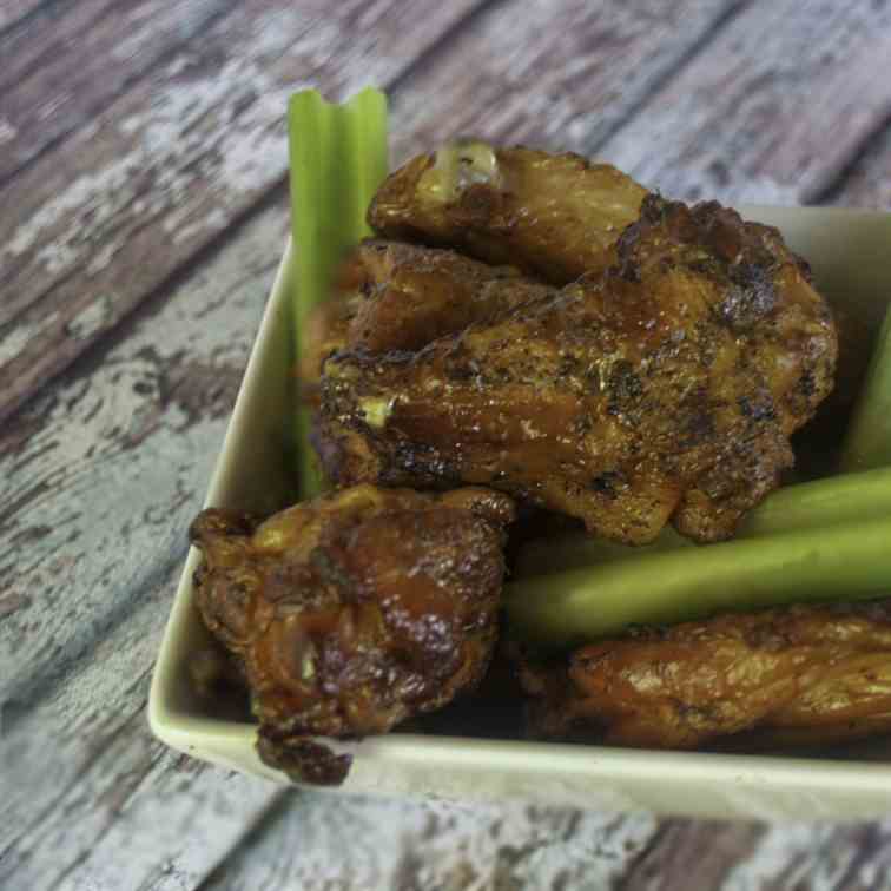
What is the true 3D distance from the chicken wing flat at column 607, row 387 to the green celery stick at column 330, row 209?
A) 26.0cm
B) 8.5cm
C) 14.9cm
B) 8.5cm

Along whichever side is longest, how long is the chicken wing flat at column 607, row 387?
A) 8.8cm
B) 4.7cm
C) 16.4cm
A) 8.8cm

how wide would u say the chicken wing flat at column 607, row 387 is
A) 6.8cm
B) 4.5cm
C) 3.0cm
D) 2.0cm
B) 4.5cm

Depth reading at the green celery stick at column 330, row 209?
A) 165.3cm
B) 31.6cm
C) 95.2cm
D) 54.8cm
B) 31.6cm

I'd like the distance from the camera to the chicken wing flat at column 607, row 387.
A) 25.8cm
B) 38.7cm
A) 25.8cm

